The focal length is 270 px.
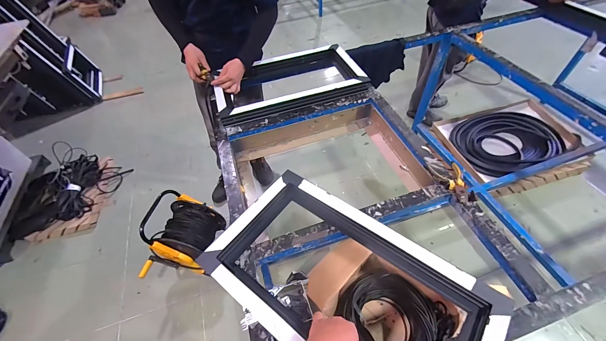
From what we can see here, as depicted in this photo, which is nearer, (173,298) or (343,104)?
(343,104)

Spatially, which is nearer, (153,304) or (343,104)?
(343,104)

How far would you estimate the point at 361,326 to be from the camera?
3.920 ft

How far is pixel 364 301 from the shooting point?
128.1cm

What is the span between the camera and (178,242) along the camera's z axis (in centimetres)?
128.0

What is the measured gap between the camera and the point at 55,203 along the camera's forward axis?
1743mm

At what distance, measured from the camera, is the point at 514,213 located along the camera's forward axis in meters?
1.653

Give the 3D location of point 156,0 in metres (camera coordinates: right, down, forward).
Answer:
(-0.575, -0.667, 1.056)

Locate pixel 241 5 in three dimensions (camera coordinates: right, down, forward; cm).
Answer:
(-23.8, -63.4, 103.8)

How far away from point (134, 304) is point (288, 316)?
1.278 metres

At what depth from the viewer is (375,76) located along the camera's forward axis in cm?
148.3

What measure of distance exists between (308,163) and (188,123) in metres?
1.020

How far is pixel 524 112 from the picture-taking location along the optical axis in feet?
6.413

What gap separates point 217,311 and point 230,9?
138.7 cm

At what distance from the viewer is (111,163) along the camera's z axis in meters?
2.059

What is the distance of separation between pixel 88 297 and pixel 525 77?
8.157ft

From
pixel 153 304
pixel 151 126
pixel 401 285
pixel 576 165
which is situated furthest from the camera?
pixel 151 126

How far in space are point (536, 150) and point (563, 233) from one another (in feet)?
1.767

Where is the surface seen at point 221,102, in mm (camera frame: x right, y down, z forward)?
(-312, -259, 1031)

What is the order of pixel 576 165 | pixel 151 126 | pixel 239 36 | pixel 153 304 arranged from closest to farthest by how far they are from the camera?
pixel 239 36
pixel 153 304
pixel 576 165
pixel 151 126

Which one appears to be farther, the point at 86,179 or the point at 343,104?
the point at 86,179

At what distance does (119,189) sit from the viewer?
6.379 feet

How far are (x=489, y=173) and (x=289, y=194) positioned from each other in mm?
1428
